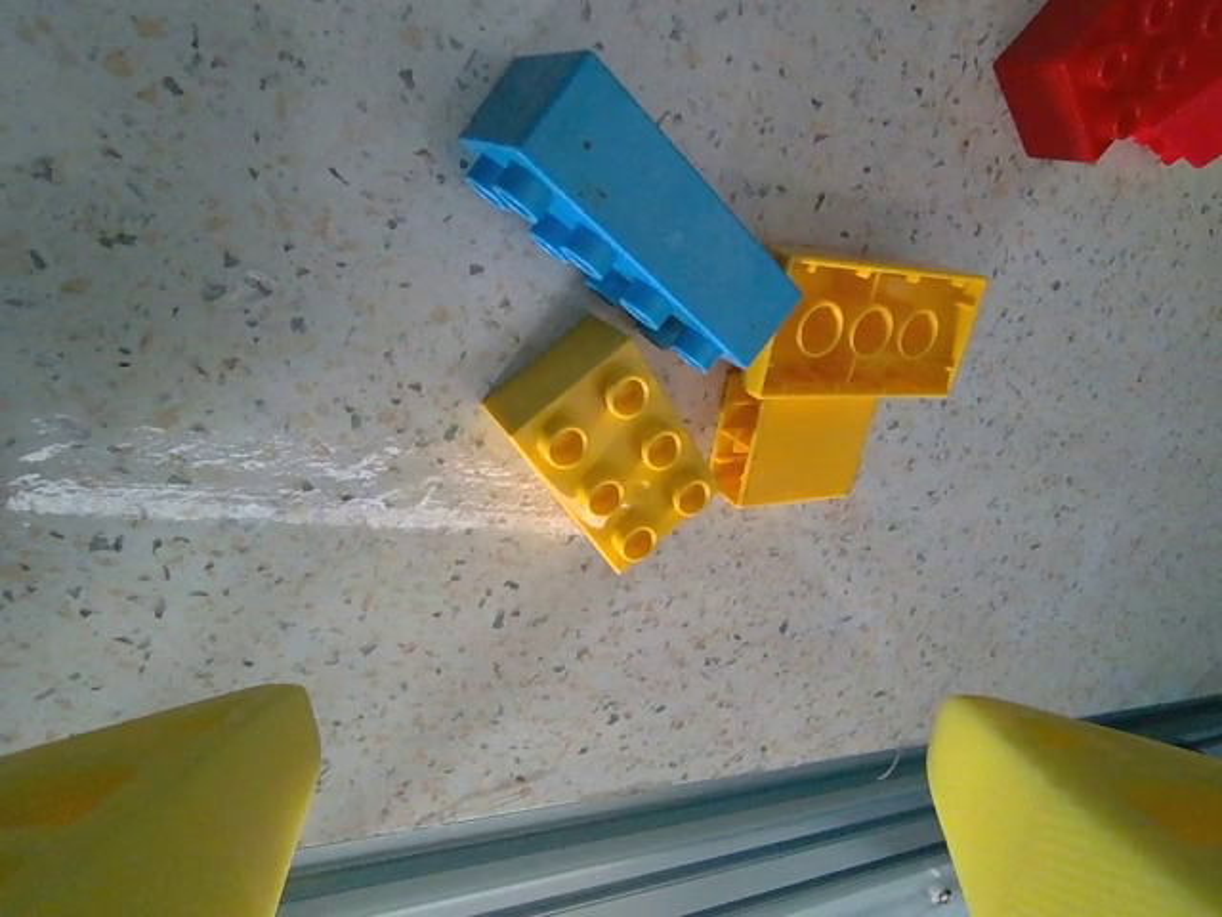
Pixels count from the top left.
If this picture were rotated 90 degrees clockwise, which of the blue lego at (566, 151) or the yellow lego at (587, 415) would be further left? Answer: the yellow lego
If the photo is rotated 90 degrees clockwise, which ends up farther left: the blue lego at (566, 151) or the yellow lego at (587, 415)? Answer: the yellow lego
